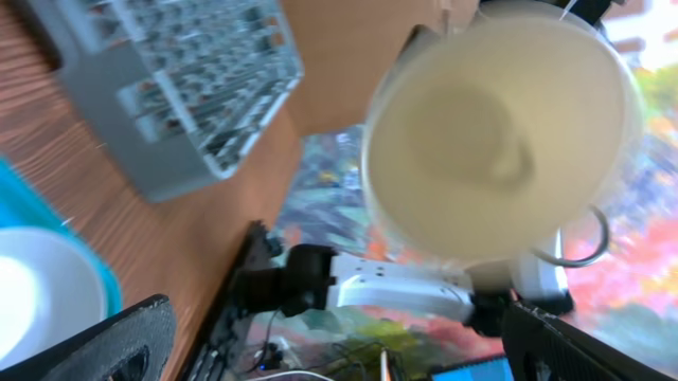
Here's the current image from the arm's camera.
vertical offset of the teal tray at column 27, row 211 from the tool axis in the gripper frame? Down: 6.6 cm.
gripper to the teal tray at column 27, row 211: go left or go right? Left.
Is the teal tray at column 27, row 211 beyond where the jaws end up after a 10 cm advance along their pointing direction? Yes.
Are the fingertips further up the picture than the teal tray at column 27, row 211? No.
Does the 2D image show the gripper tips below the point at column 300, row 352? No.
